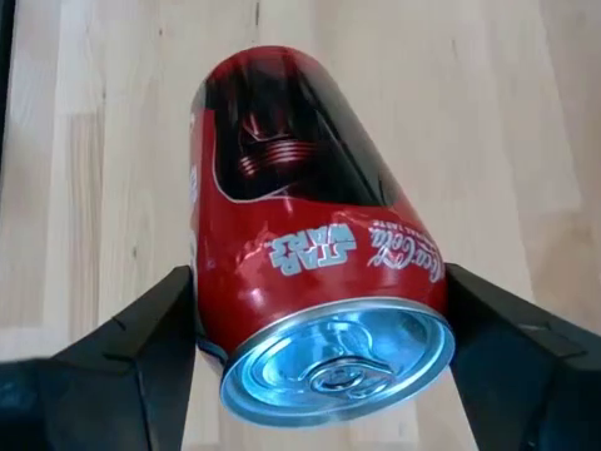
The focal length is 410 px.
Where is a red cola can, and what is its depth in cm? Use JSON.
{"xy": [326, 332], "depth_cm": 7.9}
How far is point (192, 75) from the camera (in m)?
0.354
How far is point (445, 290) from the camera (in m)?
0.091
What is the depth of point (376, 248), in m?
0.081
